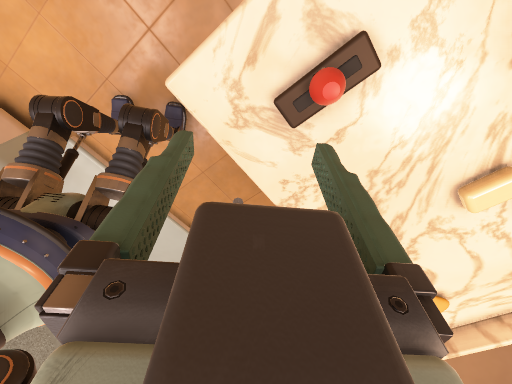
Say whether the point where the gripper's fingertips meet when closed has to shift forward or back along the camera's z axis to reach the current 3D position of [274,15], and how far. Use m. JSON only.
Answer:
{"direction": "forward", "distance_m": 0.115}

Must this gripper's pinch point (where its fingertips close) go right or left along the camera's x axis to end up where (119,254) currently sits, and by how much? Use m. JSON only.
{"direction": "left", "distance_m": 0.042}

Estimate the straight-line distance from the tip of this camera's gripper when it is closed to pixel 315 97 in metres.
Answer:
0.170

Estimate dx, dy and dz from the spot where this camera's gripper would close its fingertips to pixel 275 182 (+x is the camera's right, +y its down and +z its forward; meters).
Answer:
(0.034, 0.013, 0.244)

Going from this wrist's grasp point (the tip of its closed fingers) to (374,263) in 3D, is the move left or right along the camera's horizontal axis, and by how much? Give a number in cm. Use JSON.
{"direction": "right", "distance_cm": 4.2}

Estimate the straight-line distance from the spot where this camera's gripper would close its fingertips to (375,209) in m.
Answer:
0.087

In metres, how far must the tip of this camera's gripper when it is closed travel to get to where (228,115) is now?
0.202

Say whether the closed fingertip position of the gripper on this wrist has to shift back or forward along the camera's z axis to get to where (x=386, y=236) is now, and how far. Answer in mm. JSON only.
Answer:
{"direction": "back", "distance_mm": 72}

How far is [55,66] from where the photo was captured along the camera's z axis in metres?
1.140

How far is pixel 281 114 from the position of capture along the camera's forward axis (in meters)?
0.333

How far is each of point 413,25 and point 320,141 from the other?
0.167m

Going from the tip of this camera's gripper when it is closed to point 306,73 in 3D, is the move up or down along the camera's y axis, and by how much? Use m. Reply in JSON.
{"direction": "up", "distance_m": 0.123}

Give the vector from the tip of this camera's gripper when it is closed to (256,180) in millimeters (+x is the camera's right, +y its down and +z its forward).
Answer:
(2, 10, 243)

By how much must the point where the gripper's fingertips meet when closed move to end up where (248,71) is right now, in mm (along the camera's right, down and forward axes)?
(-9, -125, 149)

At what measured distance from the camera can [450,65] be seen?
30.6cm

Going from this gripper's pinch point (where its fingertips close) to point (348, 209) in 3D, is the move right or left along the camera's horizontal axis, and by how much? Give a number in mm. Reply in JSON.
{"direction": "right", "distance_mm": 41}

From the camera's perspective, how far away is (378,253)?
8.8 cm

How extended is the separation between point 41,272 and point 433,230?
72.3 cm

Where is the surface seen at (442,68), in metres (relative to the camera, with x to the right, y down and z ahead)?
(0.234, -0.155, 0.308)

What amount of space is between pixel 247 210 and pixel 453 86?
0.400 m
